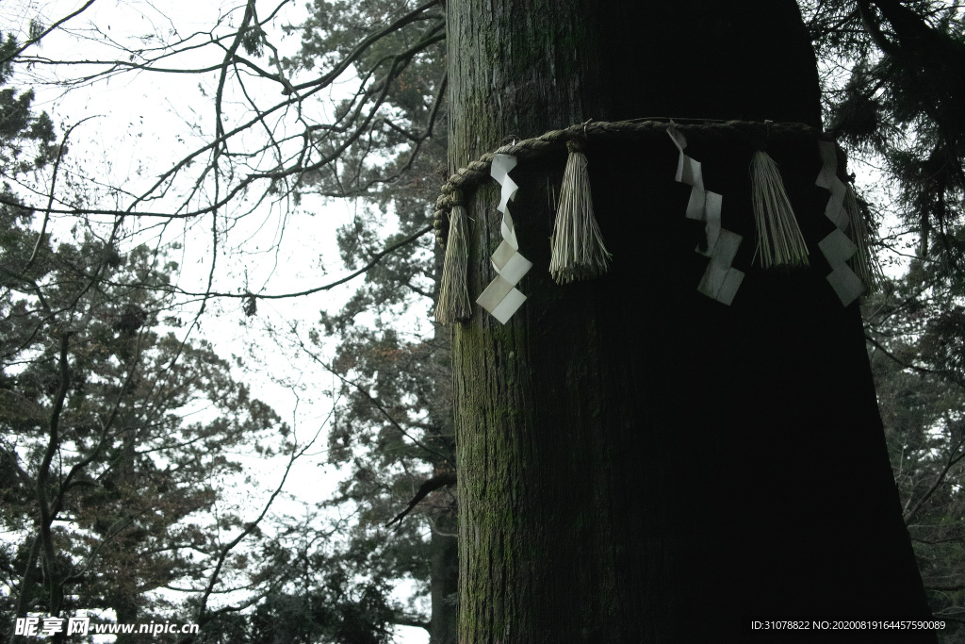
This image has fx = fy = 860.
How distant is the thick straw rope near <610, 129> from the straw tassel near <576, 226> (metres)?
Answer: approx. 0.274 metres
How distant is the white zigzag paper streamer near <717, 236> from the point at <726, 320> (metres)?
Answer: approx. 0.217 metres
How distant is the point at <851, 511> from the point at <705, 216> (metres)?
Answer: approx. 0.803 metres
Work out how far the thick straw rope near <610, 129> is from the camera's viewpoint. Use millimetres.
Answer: approx. 2223 millimetres
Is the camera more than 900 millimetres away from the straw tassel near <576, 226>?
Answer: yes
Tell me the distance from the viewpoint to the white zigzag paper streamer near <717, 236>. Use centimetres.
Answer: approx. 218.7 centimetres
